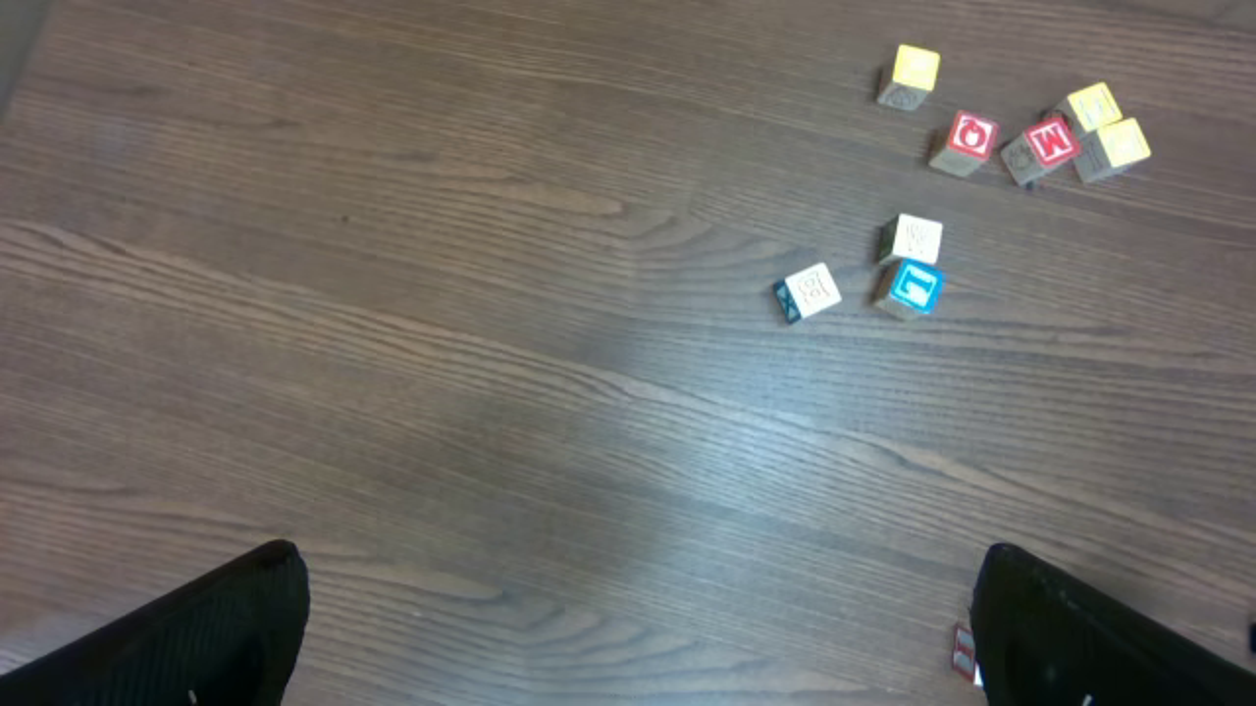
How wide does the lettered block near (909, 79) measure, in centimeters? Round it.
Answer: 4 centimeters, roughly.
Give the depth of the whitish block near (1113, 146) relative to the camera. In centimeters, please. Round it.
Answer: Somewhere near 44 centimeters.
what is distance of the small pale block near (809, 293) to the camera
In centimeters, please. Round it.
Answer: The camera is 43 centimeters from the small pale block near (809, 293).
